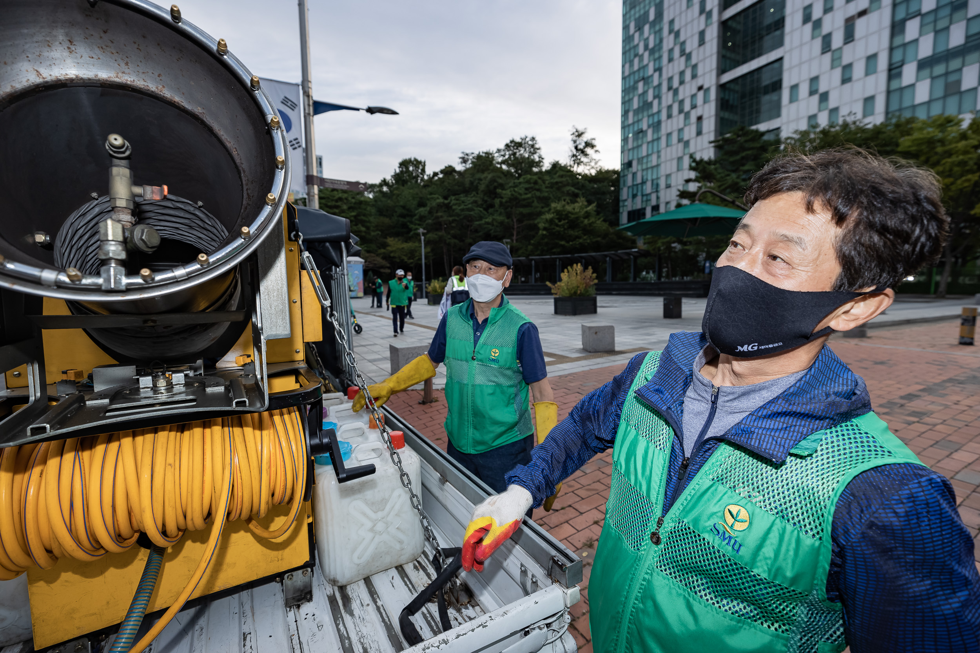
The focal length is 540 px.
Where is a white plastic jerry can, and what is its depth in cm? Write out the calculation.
Pixel: (365, 513)
Endpoints: (348, 583), (393, 433)
Size in the image = √((393 - 348)² + (583 - 433)²) = 157 px
True size ≈ 40.7 cm
Depth = focal length × true size / size in the image = 540 × 40.7 / 157 = 140.0 cm
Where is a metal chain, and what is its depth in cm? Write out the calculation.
Pixel: (367, 397)
Endpoints: (294, 235), (444, 564)
Size in the image = √((444 - 294)² + (564 - 235)²) = 362 px
True size ≈ 90.9 cm
Depth = focal length × true size / size in the image = 540 × 90.9 / 362 = 135.6 cm
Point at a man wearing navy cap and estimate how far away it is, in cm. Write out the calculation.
Pixel: (485, 372)
Endpoints: (477, 243), (493, 489)
Size in the image = √((493 - 477)² + (489 - 243)²) = 247 px
True size ≈ 85.1 cm
Depth = focal length × true size / size in the image = 540 × 85.1 / 247 = 186.0 cm
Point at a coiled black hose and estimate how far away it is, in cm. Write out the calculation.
Pixel: (148, 212)
Endpoints: (56, 240), (216, 218)
Size in the image = √((216 - 56)² + (240 - 218)²) = 162 px
True size ≈ 34.2 cm
Depth = focal length × true size / size in the image = 540 × 34.2 / 162 = 114.0 cm
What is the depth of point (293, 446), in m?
1.15
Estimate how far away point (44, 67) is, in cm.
95.4
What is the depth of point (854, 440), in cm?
83.2
